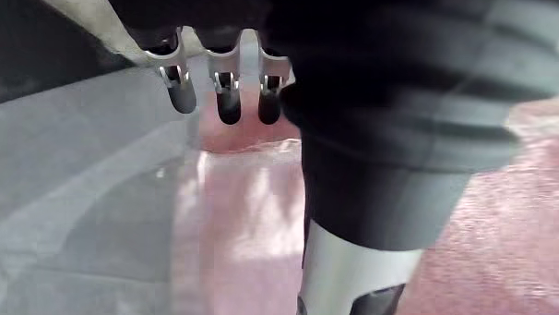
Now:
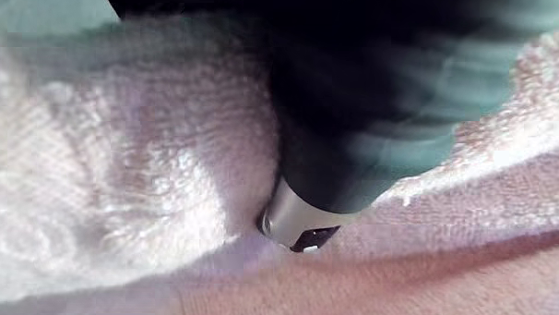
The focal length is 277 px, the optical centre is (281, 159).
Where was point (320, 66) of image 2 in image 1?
on the gripper
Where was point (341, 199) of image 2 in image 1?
moved
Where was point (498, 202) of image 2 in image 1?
out of view
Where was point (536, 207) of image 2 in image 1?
out of view
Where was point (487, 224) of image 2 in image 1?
out of view
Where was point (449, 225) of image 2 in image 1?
out of view
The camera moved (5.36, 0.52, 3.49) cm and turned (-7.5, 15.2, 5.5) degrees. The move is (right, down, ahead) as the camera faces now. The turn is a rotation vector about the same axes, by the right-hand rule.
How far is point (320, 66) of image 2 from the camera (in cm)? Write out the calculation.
In image 1: it moves with the camera, so can't triangulate
Depth by eye ≈ 6.3 cm
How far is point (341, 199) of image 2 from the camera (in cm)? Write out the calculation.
In image 1: it moved, so can't triangulate
Depth by eye ≈ 7.4 cm
